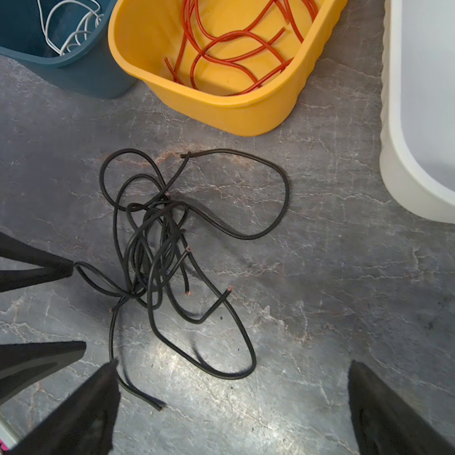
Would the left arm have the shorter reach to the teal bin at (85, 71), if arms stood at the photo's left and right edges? yes
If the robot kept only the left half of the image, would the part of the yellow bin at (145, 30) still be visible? yes
